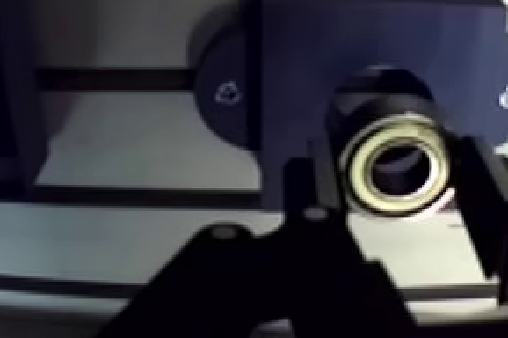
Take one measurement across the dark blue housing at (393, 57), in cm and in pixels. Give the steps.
Actual size ≈ 10.4 cm
Edges: (198, 114), (507, 25)
Size in the image = sqrt((507 - 198)^2 + (114 - 25)^2) = 322 px
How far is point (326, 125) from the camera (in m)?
0.209
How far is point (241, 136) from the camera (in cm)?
22.9
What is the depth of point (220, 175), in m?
0.249
